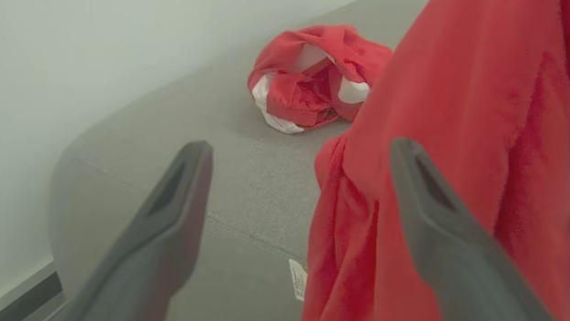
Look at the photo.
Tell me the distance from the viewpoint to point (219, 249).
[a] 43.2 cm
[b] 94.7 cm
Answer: a
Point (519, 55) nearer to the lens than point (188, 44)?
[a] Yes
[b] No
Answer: a
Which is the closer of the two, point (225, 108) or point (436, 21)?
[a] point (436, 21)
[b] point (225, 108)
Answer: a
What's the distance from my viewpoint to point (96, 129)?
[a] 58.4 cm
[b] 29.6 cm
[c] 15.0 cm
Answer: a
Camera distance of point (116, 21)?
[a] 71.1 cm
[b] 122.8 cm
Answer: a
